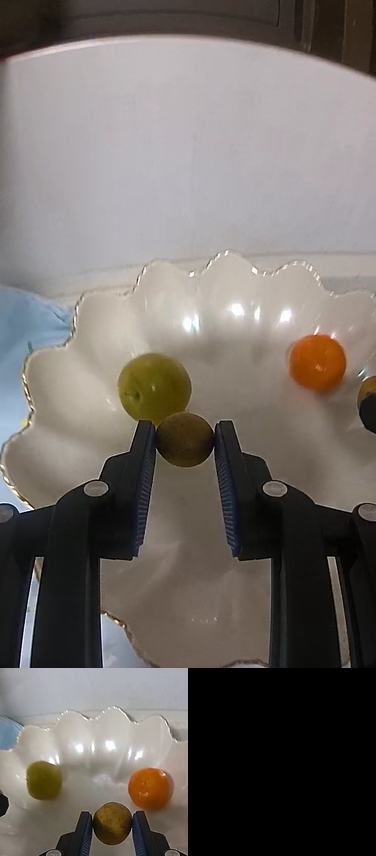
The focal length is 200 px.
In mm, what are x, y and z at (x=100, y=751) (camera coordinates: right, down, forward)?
(9, -14, 261)

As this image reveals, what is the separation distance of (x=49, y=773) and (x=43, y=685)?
0.128 meters

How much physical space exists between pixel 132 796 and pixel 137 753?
5.6 centimetres

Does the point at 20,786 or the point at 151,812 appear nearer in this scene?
the point at 151,812

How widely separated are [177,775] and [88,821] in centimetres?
12.7

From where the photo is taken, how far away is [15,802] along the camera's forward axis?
24.6cm

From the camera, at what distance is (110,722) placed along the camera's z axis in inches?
9.97

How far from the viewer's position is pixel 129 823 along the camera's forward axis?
0.114 m

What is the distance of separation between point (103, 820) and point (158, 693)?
7.29 inches

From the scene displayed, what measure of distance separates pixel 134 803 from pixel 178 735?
11.5 cm

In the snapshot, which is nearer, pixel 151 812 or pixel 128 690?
pixel 151 812

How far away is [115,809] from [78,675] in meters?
0.190

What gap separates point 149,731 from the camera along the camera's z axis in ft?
0.742

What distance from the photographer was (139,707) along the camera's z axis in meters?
0.256

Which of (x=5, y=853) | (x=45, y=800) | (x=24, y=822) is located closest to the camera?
(x=5, y=853)

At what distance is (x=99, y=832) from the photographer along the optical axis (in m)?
0.114

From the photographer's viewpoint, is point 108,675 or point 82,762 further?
point 82,762

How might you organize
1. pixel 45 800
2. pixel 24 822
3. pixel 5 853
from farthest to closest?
pixel 45 800 → pixel 24 822 → pixel 5 853

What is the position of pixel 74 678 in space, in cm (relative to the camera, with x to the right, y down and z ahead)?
(-2.6, -10.9, 24.6)

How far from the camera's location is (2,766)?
0.249 meters

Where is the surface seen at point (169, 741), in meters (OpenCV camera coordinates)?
(0.082, -0.022, 0.207)

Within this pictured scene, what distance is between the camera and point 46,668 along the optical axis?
242mm

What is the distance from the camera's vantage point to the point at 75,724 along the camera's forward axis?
0.266m
